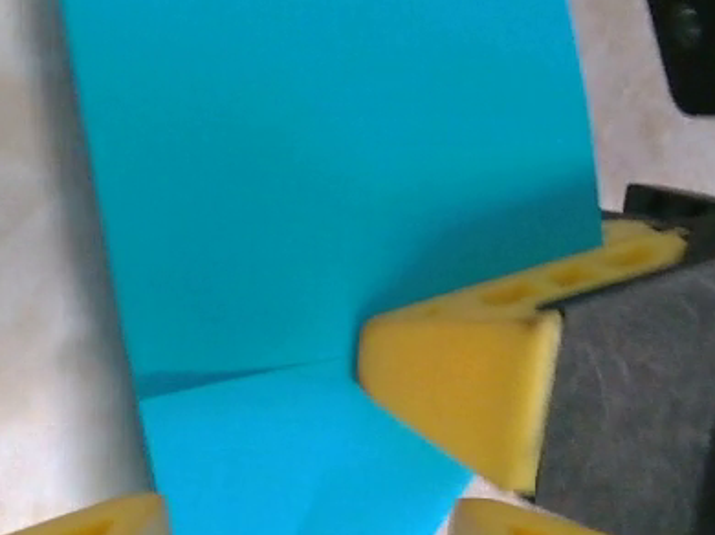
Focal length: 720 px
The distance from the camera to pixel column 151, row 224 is 5.4 in.
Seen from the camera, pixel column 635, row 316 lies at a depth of 4.7 in.
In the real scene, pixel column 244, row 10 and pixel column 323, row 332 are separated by 2.5 in, point to point.
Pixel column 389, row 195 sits 5.5 in from the camera.
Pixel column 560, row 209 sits 5.6 in from the camera.
